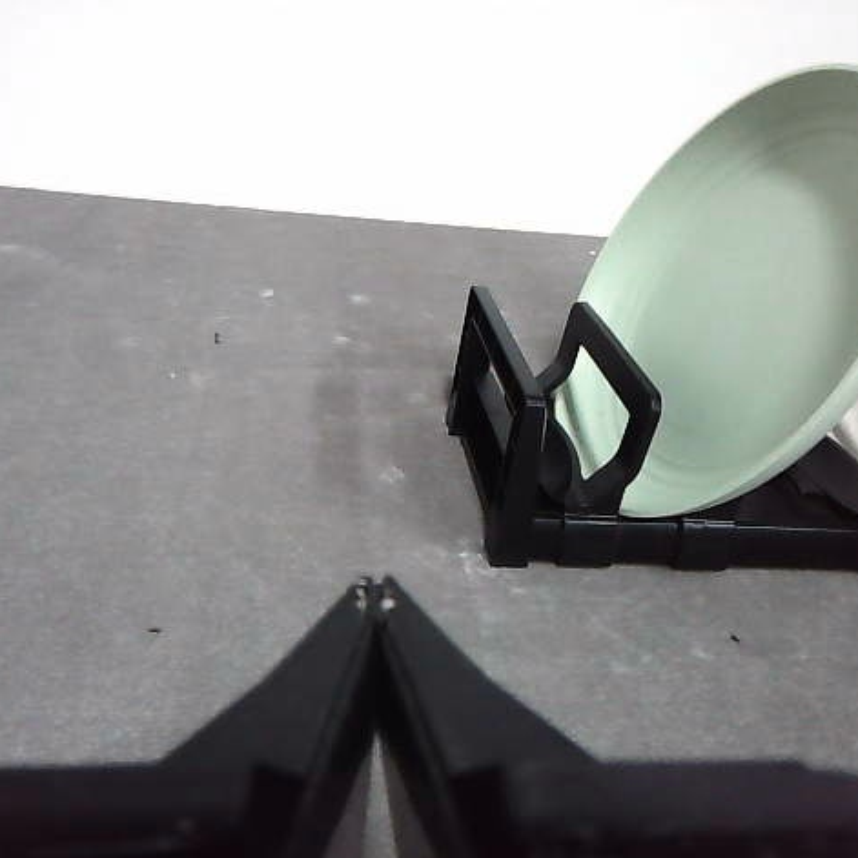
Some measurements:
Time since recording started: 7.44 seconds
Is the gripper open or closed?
The gripper is closed.

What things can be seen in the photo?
A pale green plate, a black dish rack, a grey surface, a white background and a black gripper are in view.

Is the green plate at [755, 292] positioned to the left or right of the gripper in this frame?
right

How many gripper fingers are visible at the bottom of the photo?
There are two gripper fingers.

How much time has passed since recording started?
7.44 seconds have passed since recording started.

